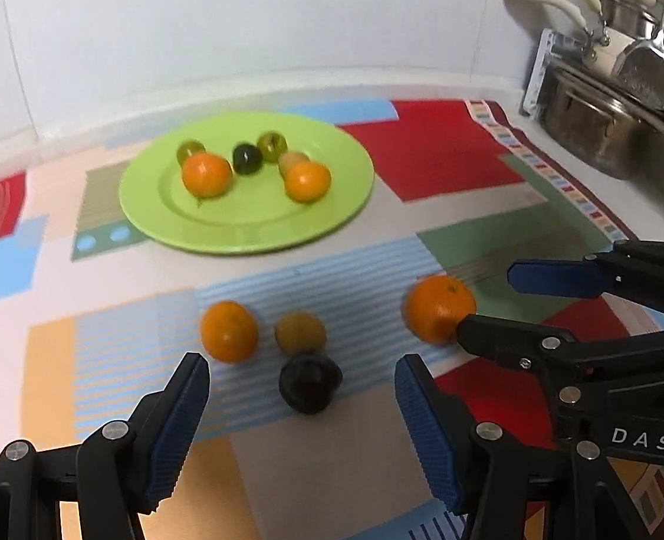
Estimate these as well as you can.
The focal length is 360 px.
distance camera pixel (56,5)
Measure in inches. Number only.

8

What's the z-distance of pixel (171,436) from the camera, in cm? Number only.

8

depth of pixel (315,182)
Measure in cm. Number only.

27

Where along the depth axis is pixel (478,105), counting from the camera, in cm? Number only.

46

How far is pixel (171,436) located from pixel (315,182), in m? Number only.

0.22

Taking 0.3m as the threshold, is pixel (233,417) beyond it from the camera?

No

